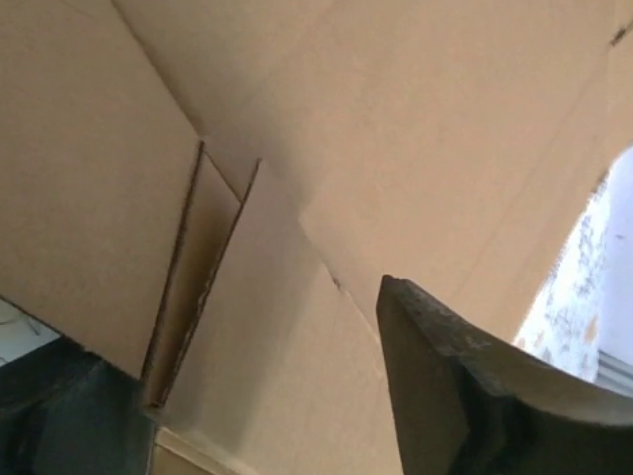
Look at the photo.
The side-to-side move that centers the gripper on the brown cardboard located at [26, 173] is 4 centimeters left.
